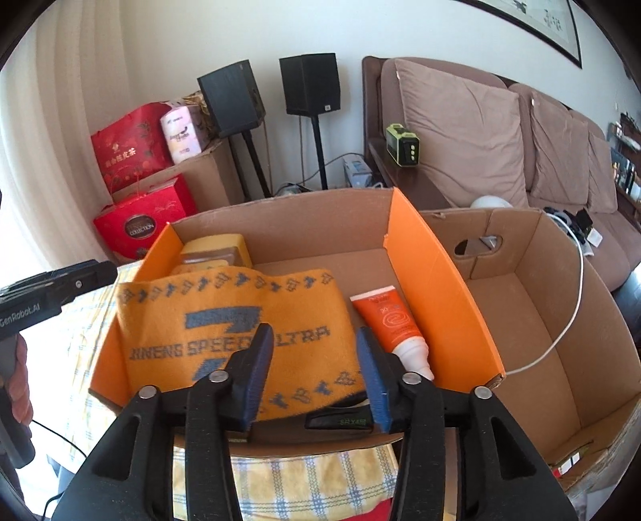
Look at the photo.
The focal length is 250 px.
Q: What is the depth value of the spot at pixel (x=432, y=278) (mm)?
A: 204 millimeters
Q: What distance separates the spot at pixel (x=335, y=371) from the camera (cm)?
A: 16.6 centimeters
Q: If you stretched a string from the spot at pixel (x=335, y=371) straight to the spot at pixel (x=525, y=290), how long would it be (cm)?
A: 39.9 centimeters
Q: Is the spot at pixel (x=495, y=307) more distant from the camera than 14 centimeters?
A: yes
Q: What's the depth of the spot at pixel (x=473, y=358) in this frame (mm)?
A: 134 millimeters
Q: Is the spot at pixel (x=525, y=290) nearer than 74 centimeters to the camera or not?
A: yes
